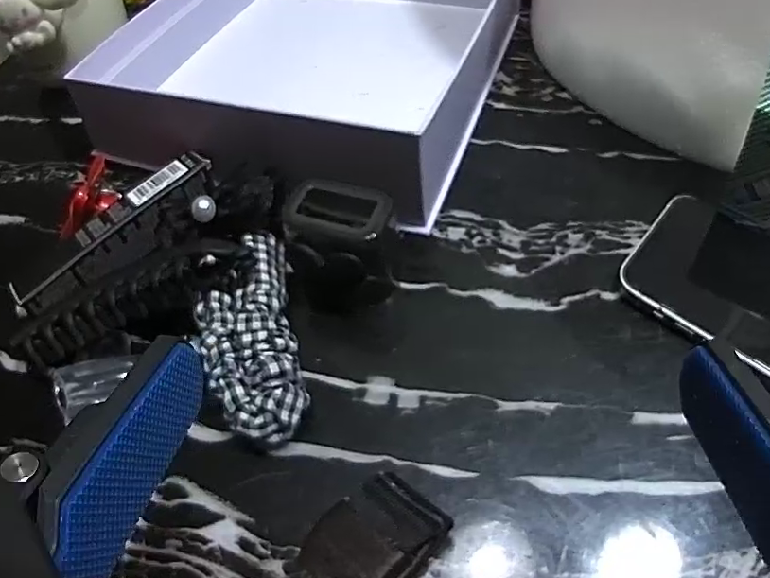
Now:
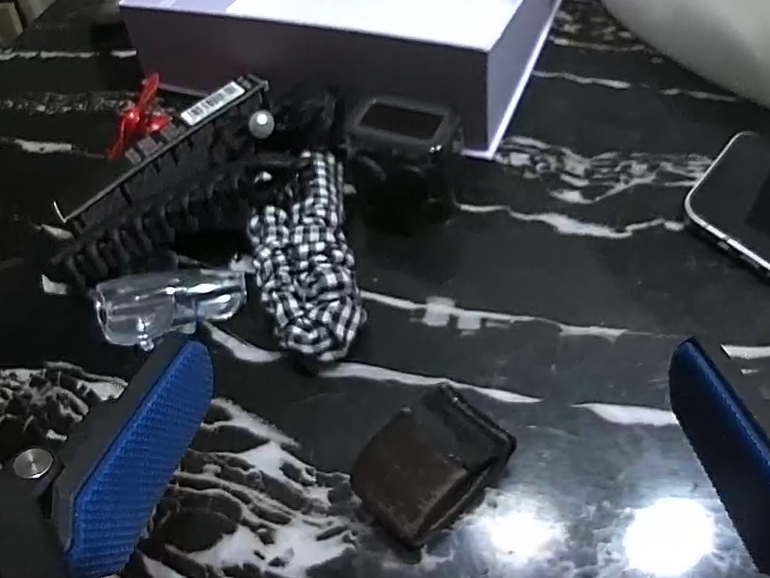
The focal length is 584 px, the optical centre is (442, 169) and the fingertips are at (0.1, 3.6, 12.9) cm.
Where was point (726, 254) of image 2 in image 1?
[661, 323]
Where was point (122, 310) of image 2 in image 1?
[80, 395]
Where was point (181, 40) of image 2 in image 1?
[124, 116]
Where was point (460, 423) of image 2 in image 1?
[397, 508]
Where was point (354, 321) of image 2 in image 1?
[297, 406]
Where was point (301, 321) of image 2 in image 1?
[247, 407]
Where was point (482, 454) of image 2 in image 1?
[419, 536]
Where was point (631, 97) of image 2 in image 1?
[568, 163]
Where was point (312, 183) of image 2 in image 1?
[254, 269]
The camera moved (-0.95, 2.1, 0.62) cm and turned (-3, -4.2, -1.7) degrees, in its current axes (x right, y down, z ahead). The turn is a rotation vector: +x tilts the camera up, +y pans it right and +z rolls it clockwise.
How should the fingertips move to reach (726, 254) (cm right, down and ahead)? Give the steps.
Same point in image 1: (661, 323)
Lens distortion: too large to triangulate
Depth by eye ≈ 22.0 cm
Right of the camera ≈ 11.8 cm
Down from the camera ≈ 3.5 cm
From the fingertips = (right, down, depth) - fingertips = (11.8, 3.5, 22.0) - (0.1, 3.6, 12.9) = (11.7, -0.1, 9.1) cm
Between the fingers? no
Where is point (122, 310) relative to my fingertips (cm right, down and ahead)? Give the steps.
Same point in image 1: (80, 395)
Lens distortion: too large to triangulate
Depth by eye ≈ 18.9 cm
Right of the camera ≈ -11.9 cm
Down from the camera ≈ 5.2 cm
From the fingertips = (right, down, depth) - fingertips = (-11.9, 5.2, 18.9) - (0.1, 3.6, 12.9) = (-12.0, 1.6, 6.0) cm
Between the fingers? no
